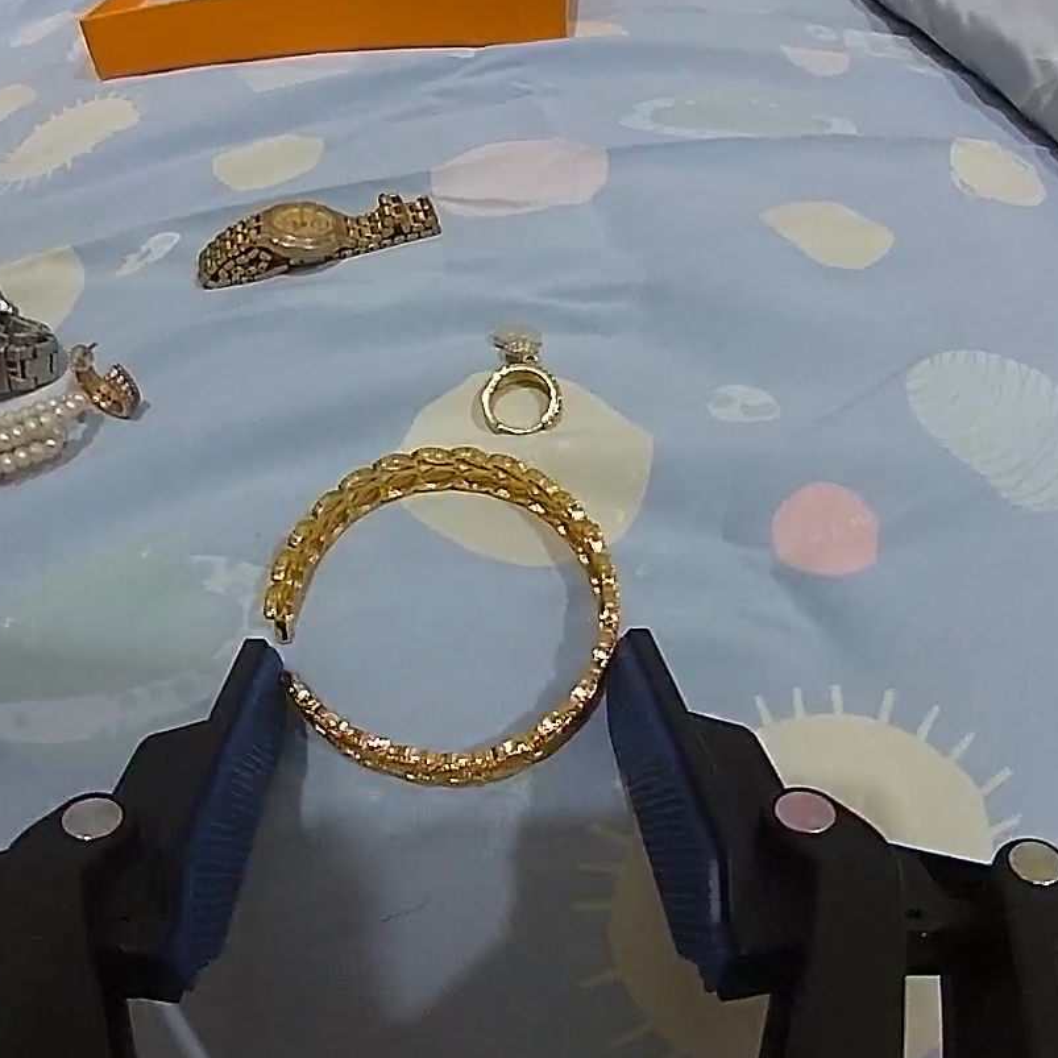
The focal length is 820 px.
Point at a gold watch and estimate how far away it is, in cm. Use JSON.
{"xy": [293, 236], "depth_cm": 19.7}
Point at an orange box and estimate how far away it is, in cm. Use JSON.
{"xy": [219, 9], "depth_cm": 28.2}
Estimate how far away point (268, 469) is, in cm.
15.7
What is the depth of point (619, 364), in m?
0.165
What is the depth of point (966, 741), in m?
0.106
